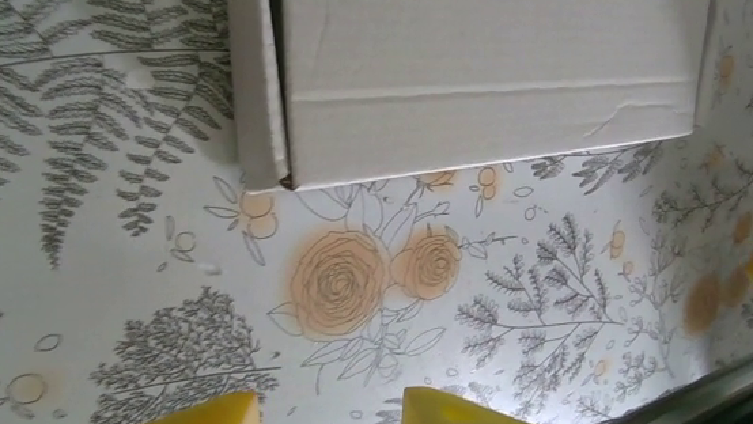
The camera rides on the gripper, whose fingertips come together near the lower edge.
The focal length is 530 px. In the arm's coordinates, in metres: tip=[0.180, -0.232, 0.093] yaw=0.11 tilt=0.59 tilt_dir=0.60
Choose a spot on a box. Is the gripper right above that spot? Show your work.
Box: pixel (428, 31)
Where the gripper would land: (197, 296)
Gap right in the picture ≈ 0.059 m
Gap up in the picture ≈ 0.075 m
Picture right, in the arm's axes = (cos(yaw), sin(yaw)) = (cos(0.11), sin(0.11)) = (0.994, 0.110)
Picture up, in the arm's axes = (-sin(yaw), cos(yaw)) = (-0.110, 0.994)
Move = gap right * picture right + gap up * picture up = 0.059 * (0.994, 0.110) + 0.075 * (-0.110, 0.994) = (0.050, 0.081) m
Target = tip + move = (0.180, -0.232) + (0.050, 0.081) = (0.230, -0.151) m
Length of the move = sqrt(0.050^2 + 0.081^2) = 0.095 m
Lined up (within 0.02 m)? 0.095 >= 0.02, so no
